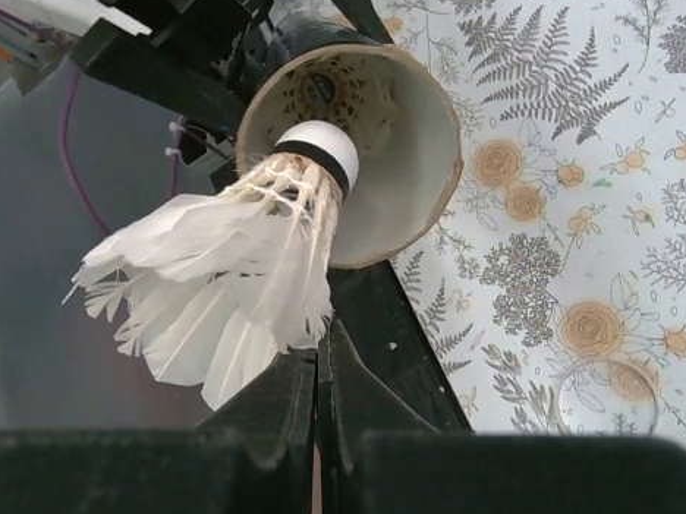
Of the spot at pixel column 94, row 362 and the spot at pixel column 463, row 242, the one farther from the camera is the spot at pixel column 94, row 362.
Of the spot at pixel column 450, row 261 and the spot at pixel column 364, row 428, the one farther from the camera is the spot at pixel column 450, row 261.
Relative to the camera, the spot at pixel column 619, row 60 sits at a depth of 44.2 cm.
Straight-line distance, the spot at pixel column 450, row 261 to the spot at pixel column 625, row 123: 16.4 cm.
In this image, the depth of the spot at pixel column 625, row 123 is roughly 43.1 cm.
